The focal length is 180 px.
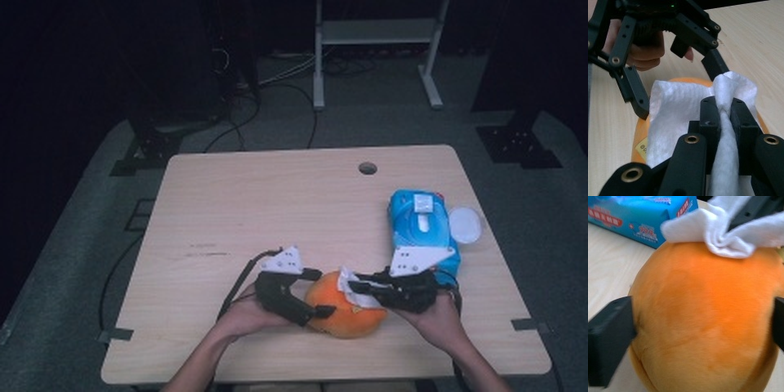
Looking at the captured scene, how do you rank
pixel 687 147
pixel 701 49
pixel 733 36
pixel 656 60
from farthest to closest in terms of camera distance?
pixel 733 36
pixel 656 60
pixel 701 49
pixel 687 147

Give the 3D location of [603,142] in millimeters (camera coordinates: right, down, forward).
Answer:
(-101, 55, 231)

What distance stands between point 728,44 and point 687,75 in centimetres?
13.5

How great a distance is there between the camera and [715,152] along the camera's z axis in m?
0.07

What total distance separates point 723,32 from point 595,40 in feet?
1.11

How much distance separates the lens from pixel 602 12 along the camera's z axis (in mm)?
146

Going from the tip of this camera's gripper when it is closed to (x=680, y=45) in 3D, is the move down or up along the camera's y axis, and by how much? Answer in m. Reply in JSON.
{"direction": "up", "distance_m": 0.066}

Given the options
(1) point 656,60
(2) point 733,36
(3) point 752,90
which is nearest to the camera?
(3) point 752,90

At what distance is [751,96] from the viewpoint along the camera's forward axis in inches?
5.42

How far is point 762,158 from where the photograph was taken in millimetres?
58

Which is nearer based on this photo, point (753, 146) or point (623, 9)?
point (753, 146)

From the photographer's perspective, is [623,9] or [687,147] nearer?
[687,147]

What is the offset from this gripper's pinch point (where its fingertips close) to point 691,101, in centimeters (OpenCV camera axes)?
(-1.6, -0.4, 0.1)

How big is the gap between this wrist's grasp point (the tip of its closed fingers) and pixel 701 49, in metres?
0.09

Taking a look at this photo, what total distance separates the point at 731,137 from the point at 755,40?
366 millimetres

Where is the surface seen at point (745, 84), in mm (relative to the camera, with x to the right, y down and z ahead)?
(47, -11, 137)

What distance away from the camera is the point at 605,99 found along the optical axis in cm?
28.5

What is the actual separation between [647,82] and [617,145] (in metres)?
0.12

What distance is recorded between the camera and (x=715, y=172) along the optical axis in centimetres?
6.6

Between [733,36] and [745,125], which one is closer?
[745,125]

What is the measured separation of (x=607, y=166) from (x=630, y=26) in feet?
0.50

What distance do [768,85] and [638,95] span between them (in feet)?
0.74

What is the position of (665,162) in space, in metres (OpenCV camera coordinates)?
(-0.008, 0.025, 0.069)

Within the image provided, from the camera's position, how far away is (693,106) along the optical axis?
0.375ft

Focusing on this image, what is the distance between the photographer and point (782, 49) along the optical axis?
1.158 feet

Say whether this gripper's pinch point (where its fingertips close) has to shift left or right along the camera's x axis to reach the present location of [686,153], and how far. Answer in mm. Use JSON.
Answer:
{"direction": "left", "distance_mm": 20}

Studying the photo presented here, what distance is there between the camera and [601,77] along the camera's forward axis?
0.33m
